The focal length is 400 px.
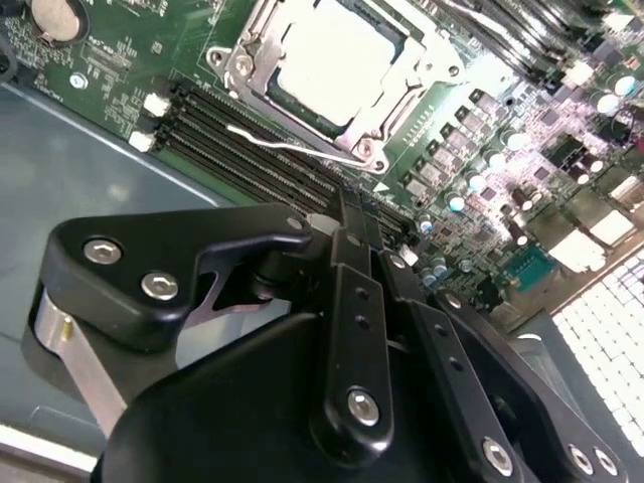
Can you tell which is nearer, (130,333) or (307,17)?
(130,333)

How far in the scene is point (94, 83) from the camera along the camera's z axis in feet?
0.630

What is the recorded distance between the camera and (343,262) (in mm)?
105

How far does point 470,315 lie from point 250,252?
0.064 metres

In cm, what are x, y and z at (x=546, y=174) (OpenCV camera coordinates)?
(11.8, -3.4, 20.6)

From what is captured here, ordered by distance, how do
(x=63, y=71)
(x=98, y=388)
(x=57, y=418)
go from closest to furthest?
(x=98, y=388)
(x=57, y=418)
(x=63, y=71)

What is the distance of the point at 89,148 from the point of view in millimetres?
191

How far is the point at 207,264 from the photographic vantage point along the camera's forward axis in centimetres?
8.9

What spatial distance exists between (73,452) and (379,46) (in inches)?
6.92

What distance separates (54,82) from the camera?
0.192 m

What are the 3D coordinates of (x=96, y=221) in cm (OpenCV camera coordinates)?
(-4.4, -0.4, 7.9)

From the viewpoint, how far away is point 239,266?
10.7 cm

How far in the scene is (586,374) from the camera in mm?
179

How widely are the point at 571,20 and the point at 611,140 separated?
0.190 feet

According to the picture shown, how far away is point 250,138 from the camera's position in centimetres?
20.1

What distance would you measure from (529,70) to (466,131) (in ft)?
0.120

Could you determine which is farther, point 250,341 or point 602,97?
point 602,97

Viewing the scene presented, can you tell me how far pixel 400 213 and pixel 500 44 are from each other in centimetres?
9.3

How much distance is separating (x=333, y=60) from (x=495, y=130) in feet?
0.285

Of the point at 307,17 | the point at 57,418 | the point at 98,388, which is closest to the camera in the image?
the point at 98,388

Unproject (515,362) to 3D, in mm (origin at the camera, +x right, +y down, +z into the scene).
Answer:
(48, 31, 98)

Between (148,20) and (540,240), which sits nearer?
(148,20)

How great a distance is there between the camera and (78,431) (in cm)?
9.6
